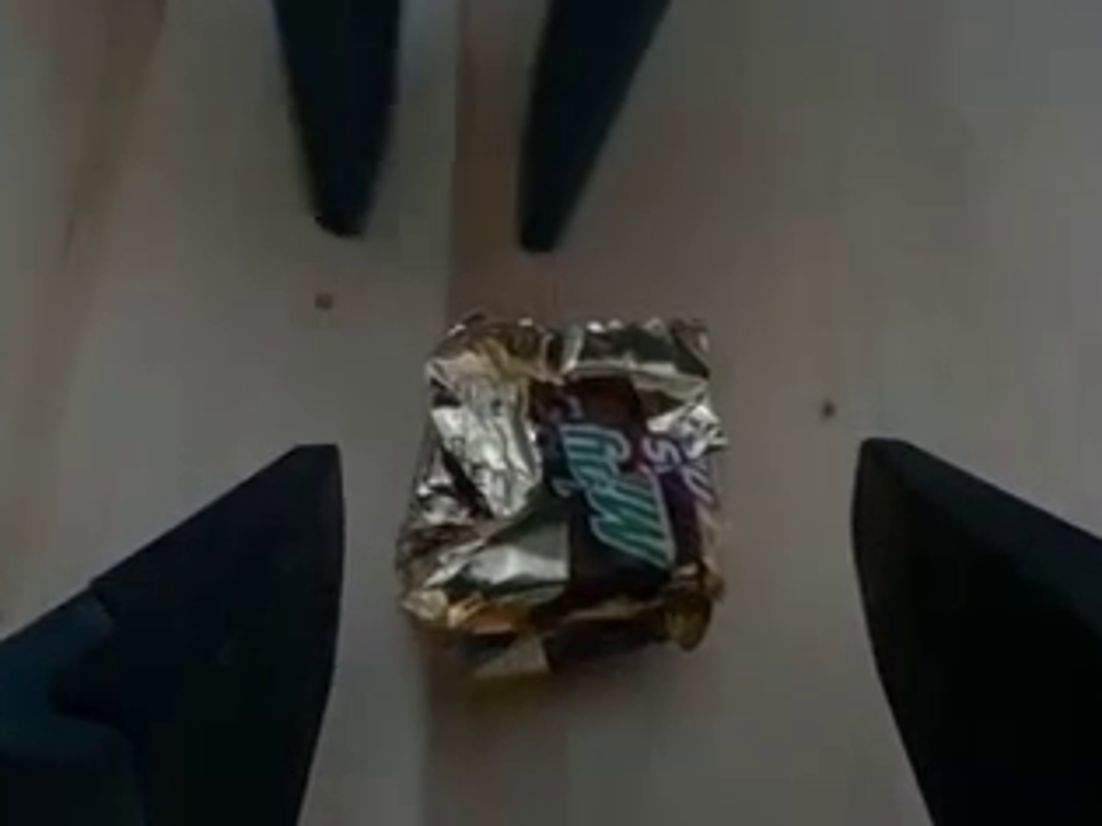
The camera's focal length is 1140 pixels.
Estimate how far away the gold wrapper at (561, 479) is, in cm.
11.9
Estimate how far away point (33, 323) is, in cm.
14.5
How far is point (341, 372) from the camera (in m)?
0.141
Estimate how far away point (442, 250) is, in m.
0.151
